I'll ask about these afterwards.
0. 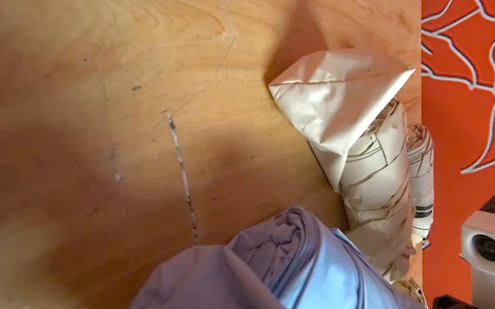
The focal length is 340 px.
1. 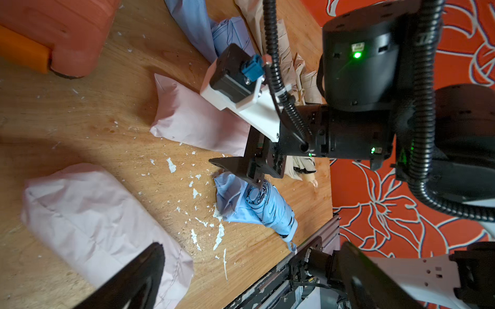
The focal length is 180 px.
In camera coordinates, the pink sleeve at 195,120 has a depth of 221 mm.
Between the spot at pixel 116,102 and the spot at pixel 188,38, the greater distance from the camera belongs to the spot at pixel 188,38.
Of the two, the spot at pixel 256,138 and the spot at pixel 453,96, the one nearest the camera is the spot at pixel 453,96.
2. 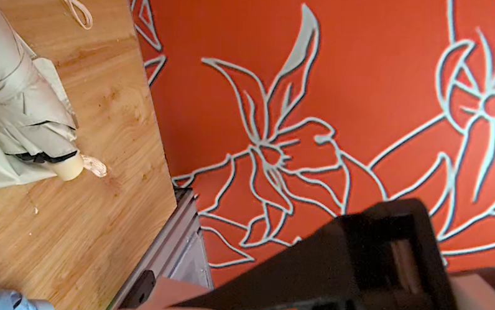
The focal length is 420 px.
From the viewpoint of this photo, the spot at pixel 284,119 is 685 mm away.
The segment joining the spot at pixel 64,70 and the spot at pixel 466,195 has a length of 578 mm.
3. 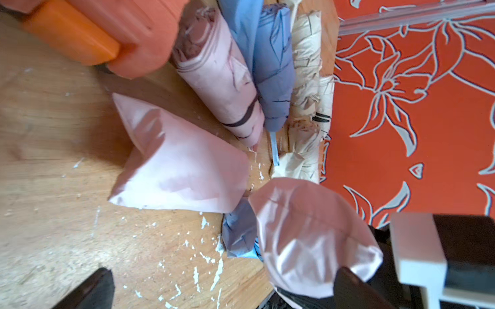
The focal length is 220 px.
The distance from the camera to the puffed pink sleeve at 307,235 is 129 mm.
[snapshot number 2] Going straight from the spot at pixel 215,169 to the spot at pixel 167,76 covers 170 mm.
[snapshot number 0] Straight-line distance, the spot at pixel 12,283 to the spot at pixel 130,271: 36 mm.
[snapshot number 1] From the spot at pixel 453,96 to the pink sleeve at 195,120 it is 227 mm.
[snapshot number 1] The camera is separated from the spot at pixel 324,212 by 635 mm.
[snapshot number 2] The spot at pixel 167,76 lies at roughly 694 mm from the camera.
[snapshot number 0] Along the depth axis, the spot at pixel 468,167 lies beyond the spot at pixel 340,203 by 344 mm.
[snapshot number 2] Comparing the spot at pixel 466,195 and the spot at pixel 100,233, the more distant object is the spot at pixel 466,195.
